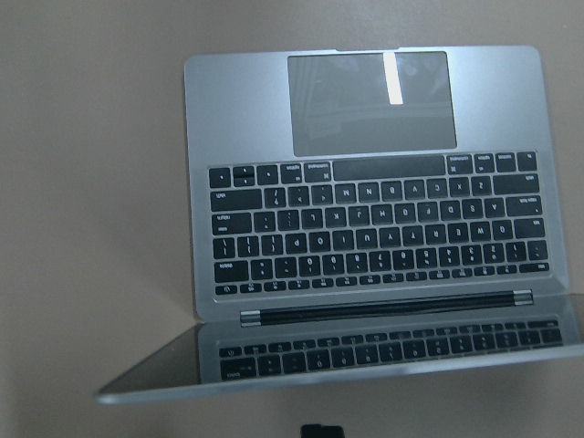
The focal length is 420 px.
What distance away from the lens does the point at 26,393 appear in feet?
1.055

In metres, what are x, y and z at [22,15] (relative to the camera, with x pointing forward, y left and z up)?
(0.348, 0.223, 0.170)

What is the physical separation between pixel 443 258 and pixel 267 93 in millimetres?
195

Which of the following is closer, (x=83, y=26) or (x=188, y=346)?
(x=188, y=346)

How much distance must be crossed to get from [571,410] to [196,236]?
1.111ft

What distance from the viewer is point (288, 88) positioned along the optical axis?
0.348 metres

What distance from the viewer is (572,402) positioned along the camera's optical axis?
1.145ft

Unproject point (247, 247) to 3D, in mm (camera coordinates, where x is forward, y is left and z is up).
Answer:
(334, 35, -21)

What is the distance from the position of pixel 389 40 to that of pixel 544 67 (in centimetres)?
14.1

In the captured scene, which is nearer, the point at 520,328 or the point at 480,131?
the point at 520,328

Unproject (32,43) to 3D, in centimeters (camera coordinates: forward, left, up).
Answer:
(34.6, 21.3, 14.6)

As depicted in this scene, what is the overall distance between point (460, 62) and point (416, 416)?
29.5 cm

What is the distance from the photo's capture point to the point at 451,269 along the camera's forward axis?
344 mm

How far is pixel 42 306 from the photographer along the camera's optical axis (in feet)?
1.076

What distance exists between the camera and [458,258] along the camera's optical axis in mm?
343

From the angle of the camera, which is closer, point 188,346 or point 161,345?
point 188,346

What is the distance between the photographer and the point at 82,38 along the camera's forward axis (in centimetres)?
34.9

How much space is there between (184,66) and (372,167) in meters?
0.174

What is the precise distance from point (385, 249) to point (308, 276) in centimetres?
6.6

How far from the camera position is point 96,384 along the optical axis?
0.326 m

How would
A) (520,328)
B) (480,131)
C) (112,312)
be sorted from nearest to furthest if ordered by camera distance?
(520,328), (112,312), (480,131)

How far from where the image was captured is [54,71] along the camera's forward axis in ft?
1.132

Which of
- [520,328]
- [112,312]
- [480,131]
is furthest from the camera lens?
[480,131]
